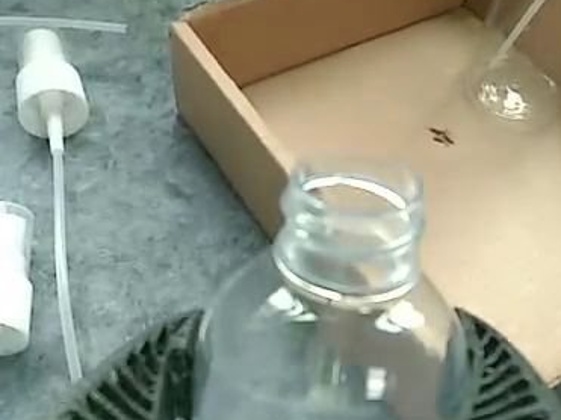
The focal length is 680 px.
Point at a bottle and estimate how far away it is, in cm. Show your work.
Position in the image: (331, 361)
Edges: (197, 354), (467, 373)
Size in the image = √((467 − 197)² + (373 − 354)²) = 271 px
Actual size ≈ 4.3 cm
Distance from the camera = focal length × actual size / size in the image = 680 × 4.3 / 271 = 10.8 cm
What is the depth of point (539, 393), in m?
0.10
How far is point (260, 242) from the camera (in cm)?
23.0
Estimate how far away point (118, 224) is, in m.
0.23
